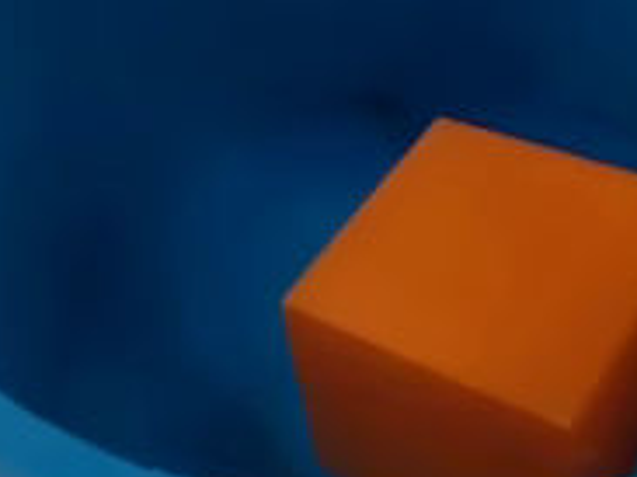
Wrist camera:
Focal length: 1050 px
Which is more close to camera, the cube seen at (499, 311) or the point at (210, 224)?
the cube seen at (499, 311)
How far does the point at (509, 154) lie from the point of view of this shot, in centimeters?
19.7 cm
Depth-wise, which is further back, the point at (252, 280) or the point at (116, 412)?
the point at (252, 280)
